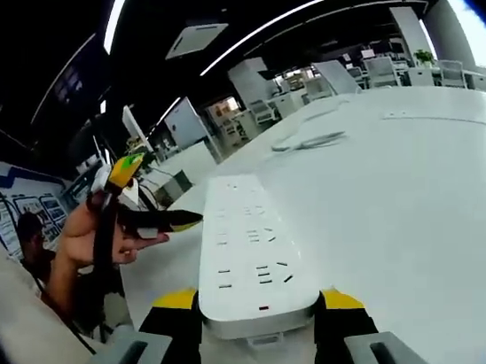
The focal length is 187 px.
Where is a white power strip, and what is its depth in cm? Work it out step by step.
Position in the image: (257, 250)
Edges: (200, 257), (302, 257)
Span in pixels = 302 - 200 = 102 px
Real span ≈ 7.0 cm
Distance = focal length * real span / span in pixels = 187 * 7.0 / 102 = 12.8 cm
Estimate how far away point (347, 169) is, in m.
0.236
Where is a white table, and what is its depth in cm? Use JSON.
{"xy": [419, 197], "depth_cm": 13.7}
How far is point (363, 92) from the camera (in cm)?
69.0
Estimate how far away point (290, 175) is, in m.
0.295
